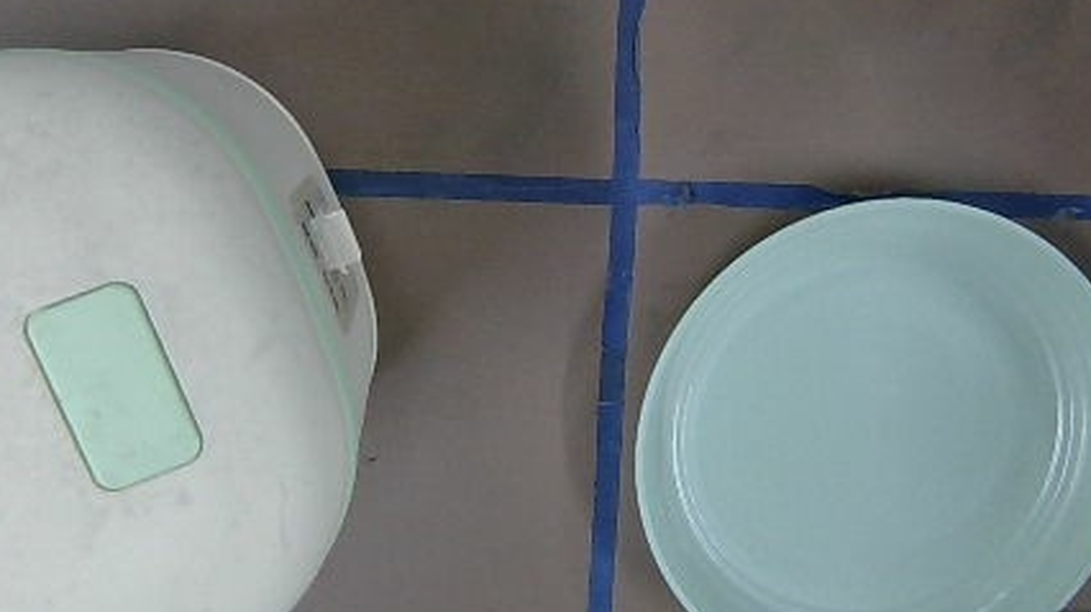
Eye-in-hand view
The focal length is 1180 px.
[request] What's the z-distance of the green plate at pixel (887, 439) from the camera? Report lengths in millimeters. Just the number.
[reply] 479
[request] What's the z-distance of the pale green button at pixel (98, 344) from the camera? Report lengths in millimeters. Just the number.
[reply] 263
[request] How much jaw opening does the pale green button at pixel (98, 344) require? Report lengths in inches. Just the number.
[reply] 1.0
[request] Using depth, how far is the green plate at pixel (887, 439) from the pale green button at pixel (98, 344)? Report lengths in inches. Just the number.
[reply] 12.6
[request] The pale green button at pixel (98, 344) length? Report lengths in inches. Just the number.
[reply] 1.7
